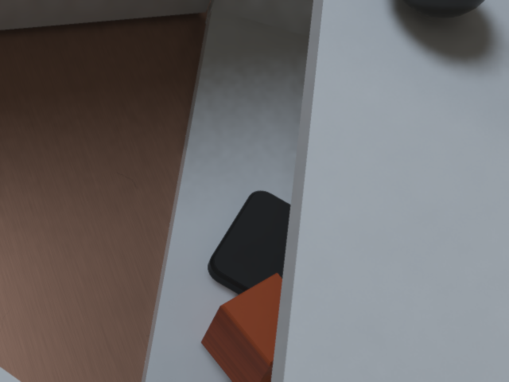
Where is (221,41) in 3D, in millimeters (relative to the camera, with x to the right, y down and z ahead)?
(-20, -92, 831)

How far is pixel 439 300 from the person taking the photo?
0.412 metres

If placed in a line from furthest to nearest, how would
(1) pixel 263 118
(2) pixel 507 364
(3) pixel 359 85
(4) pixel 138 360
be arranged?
1. (1) pixel 263 118
2. (4) pixel 138 360
3. (3) pixel 359 85
4. (2) pixel 507 364

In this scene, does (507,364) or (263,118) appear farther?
(263,118)

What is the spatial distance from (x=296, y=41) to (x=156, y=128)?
0.384 ft

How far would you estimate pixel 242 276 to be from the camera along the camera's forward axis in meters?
0.721

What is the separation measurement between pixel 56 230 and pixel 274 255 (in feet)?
0.392

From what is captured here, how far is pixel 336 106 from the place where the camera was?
1.469 feet

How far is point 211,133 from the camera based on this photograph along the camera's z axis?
2.577 feet

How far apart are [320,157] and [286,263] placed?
3.8 centimetres

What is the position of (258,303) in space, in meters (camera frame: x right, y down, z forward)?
(0.002, 0.057, 0.675)

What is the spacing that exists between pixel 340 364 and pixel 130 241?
14.41 inches

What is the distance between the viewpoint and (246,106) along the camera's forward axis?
80.6 cm

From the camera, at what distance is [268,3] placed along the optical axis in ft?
2.749

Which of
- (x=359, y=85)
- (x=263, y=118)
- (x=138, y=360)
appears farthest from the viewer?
(x=263, y=118)

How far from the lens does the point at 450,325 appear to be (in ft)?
1.339

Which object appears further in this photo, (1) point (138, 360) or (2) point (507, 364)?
(1) point (138, 360)

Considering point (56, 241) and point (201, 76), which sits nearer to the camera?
point (56, 241)

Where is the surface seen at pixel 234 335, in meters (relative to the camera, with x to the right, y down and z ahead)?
(-0.010, 0.072, 0.670)

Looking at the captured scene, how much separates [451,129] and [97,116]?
1.199 feet

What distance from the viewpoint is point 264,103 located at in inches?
31.96

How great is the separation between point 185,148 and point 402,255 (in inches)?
14.73

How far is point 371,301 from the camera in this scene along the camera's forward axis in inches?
15.92
